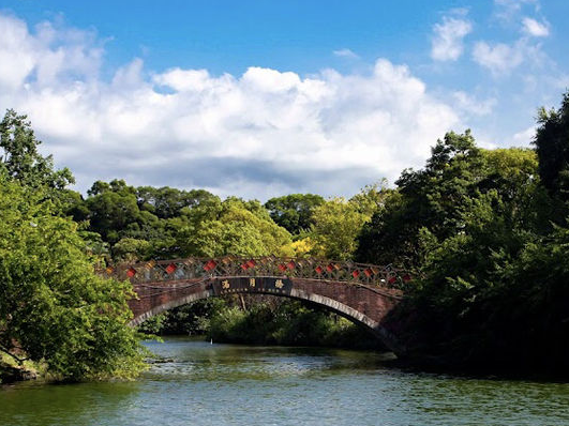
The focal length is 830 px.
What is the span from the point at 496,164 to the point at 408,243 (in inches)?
295

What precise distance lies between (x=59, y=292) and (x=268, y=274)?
13.6 meters

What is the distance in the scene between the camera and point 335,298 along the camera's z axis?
3846cm

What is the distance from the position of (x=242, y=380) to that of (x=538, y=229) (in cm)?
1384

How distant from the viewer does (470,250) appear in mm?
35308

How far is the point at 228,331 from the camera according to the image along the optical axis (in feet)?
189

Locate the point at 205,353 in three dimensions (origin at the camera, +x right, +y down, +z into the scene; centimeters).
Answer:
(-432, 768, 4553)

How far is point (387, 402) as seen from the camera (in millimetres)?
23979

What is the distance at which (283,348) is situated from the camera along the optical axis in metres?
49.4

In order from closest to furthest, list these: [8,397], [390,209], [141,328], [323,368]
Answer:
[8,397], [323,368], [141,328], [390,209]

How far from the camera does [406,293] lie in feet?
129

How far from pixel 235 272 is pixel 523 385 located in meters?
14.5

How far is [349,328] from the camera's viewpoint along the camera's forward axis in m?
48.5

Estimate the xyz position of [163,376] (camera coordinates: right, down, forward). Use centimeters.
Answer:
(-453, 612, 3135)

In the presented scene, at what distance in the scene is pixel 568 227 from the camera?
32809 mm

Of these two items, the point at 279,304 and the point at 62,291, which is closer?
the point at 62,291

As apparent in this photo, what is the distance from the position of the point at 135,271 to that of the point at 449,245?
13.5m

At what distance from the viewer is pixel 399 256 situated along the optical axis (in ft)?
163

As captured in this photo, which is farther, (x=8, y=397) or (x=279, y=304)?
(x=279, y=304)

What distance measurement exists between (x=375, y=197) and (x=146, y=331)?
1910 centimetres

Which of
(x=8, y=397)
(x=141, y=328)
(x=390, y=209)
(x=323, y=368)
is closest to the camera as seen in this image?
(x=8, y=397)

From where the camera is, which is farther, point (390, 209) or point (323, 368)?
point (390, 209)

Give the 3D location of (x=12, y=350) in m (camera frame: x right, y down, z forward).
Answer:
(-9.07, 4.59, 28.03)
